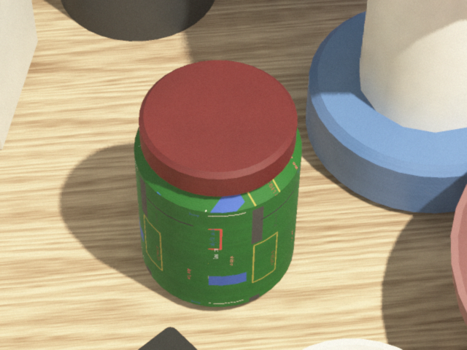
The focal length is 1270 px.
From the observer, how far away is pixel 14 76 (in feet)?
2.080

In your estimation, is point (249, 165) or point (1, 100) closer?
point (249, 165)

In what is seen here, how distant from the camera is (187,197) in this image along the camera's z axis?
51.0 cm

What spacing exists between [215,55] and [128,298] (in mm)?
157

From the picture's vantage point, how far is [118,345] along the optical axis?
557 millimetres

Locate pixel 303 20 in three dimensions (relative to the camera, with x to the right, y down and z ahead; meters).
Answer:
(0.038, -0.083, 0.686)

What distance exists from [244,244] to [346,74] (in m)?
0.125

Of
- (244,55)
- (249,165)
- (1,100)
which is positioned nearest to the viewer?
(249,165)

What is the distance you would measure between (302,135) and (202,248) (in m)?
0.126

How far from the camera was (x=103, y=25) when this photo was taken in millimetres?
670

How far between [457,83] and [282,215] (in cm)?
10.5

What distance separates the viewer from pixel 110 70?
0.661m

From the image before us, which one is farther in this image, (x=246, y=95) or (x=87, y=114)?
(x=87, y=114)

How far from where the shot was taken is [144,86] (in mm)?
654

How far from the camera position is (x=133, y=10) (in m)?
0.657

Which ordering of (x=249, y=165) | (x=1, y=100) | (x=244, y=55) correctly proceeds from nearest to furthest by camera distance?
1. (x=249, y=165)
2. (x=1, y=100)
3. (x=244, y=55)

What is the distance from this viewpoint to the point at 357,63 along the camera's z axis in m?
0.618

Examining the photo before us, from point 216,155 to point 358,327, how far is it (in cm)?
11.6

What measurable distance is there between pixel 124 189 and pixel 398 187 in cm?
13.1

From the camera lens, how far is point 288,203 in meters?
0.532

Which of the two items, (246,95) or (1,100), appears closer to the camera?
(246,95)

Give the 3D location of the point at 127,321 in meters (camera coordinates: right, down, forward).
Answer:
(-0.047, 0.065, 0.565)

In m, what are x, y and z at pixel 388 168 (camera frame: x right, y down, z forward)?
(0.071, -0.003, 0.582)
